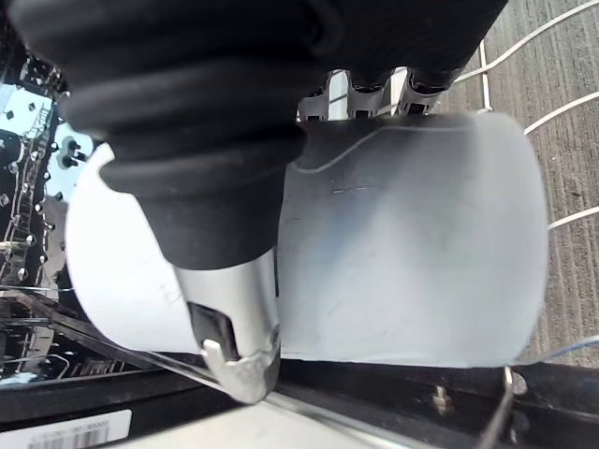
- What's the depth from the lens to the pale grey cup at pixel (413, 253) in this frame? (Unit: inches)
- 3.0 inches
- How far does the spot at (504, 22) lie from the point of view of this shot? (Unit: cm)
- 62.6 centimeters
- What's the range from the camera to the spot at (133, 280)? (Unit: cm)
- 8.3 centimeters
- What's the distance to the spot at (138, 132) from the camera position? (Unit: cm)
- 4.5 centimeters
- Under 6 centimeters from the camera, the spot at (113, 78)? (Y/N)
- Y
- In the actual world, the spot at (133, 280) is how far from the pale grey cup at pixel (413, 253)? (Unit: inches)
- 3.2 inches
